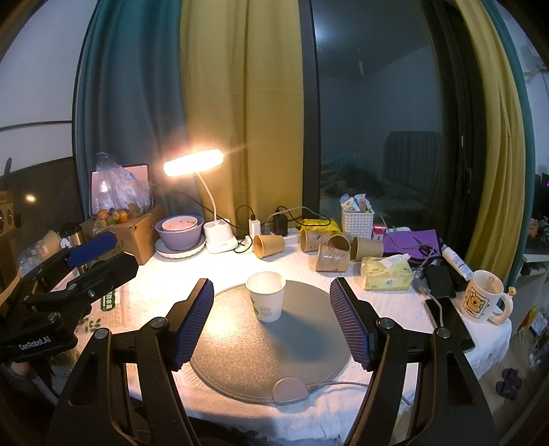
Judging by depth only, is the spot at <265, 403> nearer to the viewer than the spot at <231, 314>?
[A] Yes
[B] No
[A]

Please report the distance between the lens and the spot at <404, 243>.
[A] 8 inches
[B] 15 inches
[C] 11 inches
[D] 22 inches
[D]

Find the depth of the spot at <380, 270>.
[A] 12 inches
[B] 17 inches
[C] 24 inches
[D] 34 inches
[B]

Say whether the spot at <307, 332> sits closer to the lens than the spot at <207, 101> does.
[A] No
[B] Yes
[B]

